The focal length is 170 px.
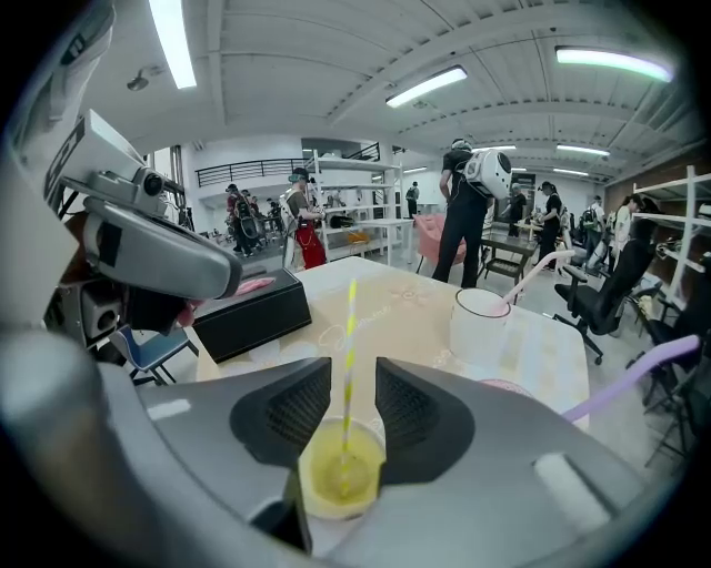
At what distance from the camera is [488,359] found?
7.73 inches

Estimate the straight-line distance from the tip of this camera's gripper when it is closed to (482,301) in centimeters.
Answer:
22.3

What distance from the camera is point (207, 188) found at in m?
6.165

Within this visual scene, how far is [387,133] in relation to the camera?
340.6 cm

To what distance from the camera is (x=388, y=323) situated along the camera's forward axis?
0.321m

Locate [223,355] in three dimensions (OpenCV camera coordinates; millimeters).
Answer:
(-234, 138, 241)

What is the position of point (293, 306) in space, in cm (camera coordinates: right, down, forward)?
(-11.5, 5.3, 30.4)

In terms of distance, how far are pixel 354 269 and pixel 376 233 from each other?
10.540ft

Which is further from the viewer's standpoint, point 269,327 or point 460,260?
point 460,260

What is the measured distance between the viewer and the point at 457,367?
0.208 meters

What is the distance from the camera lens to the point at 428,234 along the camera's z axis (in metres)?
2.076

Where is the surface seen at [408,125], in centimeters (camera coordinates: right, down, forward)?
(124.1, -357.2, 304.1)

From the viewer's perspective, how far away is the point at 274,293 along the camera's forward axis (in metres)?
0.278

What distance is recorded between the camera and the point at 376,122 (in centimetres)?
293.0

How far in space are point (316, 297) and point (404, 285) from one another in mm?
246

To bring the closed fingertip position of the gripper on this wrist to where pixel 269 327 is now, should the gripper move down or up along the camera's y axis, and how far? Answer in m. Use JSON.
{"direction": "down", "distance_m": 0.038}

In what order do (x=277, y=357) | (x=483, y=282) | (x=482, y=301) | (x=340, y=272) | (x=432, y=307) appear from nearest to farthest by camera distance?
1. (x=482, y=301)
2. (x=277, y=357)
3. (x=432, y=307)
4. (x=340, y=272)
5. (x=483, y=282)

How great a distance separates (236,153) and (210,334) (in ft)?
32.894

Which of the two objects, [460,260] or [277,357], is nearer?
[277,357]

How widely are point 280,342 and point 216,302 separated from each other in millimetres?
139

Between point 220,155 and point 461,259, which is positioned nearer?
point 461,259

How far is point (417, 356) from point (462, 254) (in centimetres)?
222.2

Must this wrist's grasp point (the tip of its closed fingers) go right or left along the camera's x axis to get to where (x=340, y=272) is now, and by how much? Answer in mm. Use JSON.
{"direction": "left", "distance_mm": 44}

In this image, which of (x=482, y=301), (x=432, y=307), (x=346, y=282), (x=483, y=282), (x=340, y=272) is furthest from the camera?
(x=483, y=282)

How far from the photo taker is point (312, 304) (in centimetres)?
41.1

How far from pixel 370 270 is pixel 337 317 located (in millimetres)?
279

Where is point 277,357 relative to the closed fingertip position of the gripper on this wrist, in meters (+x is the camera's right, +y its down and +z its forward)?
(-0.125, 0.082, 0.151)
